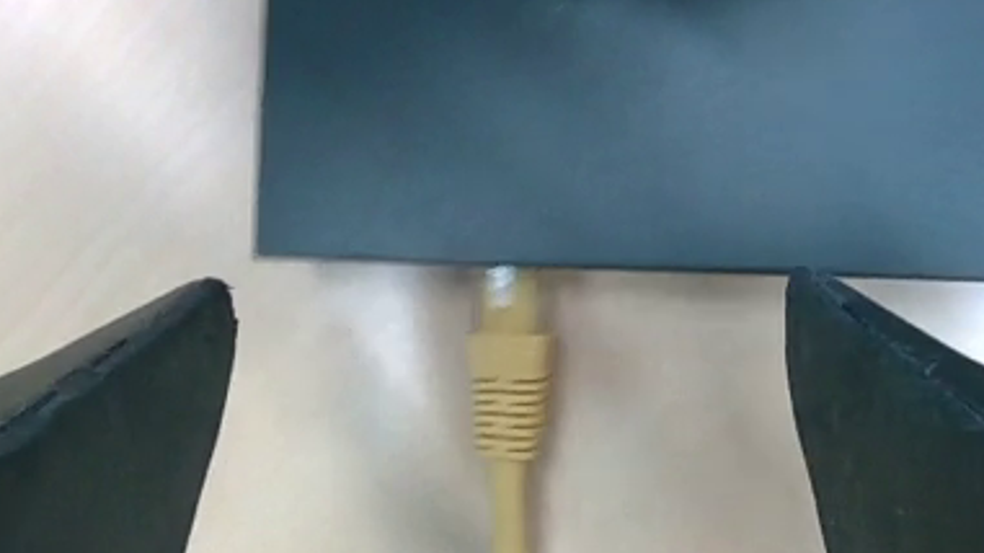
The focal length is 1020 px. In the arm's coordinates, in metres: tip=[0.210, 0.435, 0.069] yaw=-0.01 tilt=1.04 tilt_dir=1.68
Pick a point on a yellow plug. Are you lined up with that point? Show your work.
Yellow plug: at (512, 350)
Going straight down, the gripper lands at: (558, 306)
Gap right in the image ≈ -0.008 m
Gap up in the image ≈ -0.008 m
Image right, in the arm's axes = (cos(yaw), sin(yaw)) = (cos(-0.01), sin(-0.01)) = (1.000, -0.010)
Image up, in the arm's axes = (-sin(yaw), cos(yaw)) = (0.010, 1.000)
Move = gap right × image right + gap up × image up = -0.008 × (1.000, -0.010) + (-0.008) × (0.010, 1.000) = (-0.008, -0.008) m
Goal = tip + move = (0.210, 0.435) + (-0.008, -0.008) = (0.202, 0.427) m
Distance to move = √((-0.008)² + (-0.008)²) = 0.011 m
Lined up (within 0.02 m)? 0.011 < 0.02, so yes
